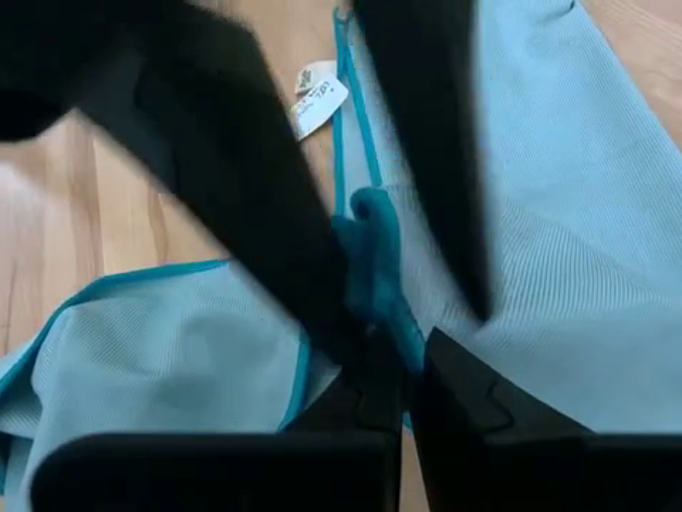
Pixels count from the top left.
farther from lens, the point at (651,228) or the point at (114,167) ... point at (114,167)
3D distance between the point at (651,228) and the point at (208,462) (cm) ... 22.5
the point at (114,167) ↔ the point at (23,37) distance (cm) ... 33.0
